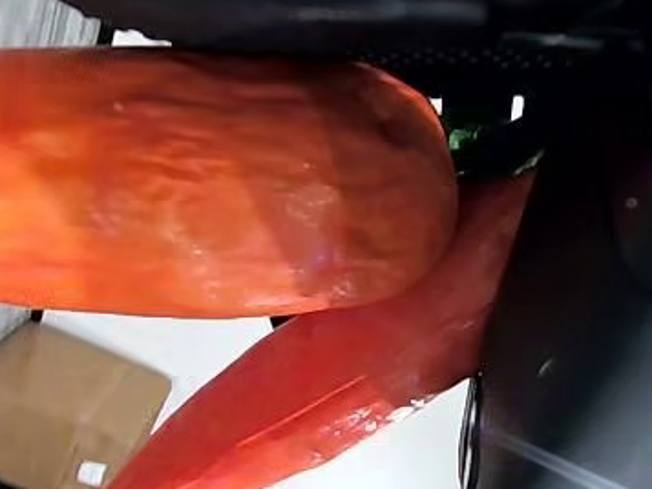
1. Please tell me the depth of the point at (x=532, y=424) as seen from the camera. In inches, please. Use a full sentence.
The point at (x=532, y=424) sits 2.8 inches from the camera.
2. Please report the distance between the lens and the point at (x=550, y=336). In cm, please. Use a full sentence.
Looking through the camera, the point at (x=550, y=336) is about 6.5 centimetres away.
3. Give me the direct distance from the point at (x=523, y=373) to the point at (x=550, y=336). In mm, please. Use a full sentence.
From the point at (x=523, y=373) to the point at (x=550, y=336) it is 8 millimetres.
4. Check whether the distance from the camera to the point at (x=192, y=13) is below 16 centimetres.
yes
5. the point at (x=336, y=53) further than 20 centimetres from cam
no
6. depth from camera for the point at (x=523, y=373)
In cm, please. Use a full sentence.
The point at (x=523, y=373) sits 7.1 centimetres from the camera.
